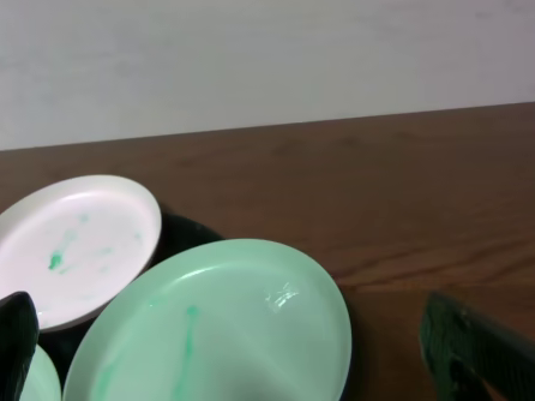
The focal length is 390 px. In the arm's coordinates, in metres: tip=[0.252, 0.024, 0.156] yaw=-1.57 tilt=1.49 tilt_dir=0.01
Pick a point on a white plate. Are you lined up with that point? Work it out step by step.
White plate: at (64, 251)
Spot straight below the gripper: below the image
Offset right in the image ≈ -0.177 m
Offset up in the image ≈ 0.225 m
Image right, in the arm's axes = (cos(yaw), sin(yaw)) = (cos(-1.57), sin(-1.57)) = (0.001, -1.000)
Image up, in the arm's axes = (-sin(yaw), cos(yaw)) = (1.000, 0.001)
Move = offset right × image right + offset up × image up = -0.177 × (0.001, -1.000) + 0.225 × (1.000, 0.001) = (0.225, 0.177) m
Goal = tip + move = (0.252, 0.024) + (0.225, 0.177) = (0.477, 0.201) m
Length of the move = √(0.225² + 0.177²) = 0.286 m
Lined up (within 0.02 m)? 0.286 ≥ 0.02, so no
